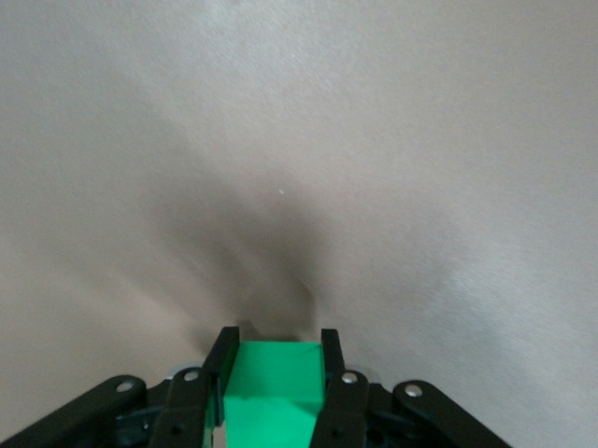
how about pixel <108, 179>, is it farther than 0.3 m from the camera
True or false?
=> false
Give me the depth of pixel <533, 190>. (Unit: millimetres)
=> 141
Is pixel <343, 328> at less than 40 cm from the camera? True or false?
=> true
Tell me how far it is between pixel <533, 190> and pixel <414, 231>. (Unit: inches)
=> 1.9
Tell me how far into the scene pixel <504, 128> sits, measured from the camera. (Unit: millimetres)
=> 137
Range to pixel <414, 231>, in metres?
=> 0.150
